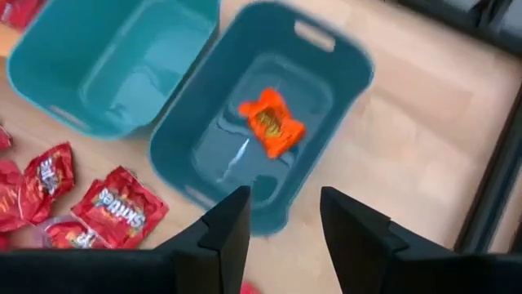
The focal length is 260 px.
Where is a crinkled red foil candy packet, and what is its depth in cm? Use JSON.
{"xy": [120, 211], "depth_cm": 28.6}
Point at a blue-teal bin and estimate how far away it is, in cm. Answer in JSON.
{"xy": [278, 51], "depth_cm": 31.3}
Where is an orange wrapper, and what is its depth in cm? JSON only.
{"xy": [280, 131], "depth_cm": 29.2}
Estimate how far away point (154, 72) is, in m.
0.325
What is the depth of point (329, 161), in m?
0.309
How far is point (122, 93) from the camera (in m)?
0.321
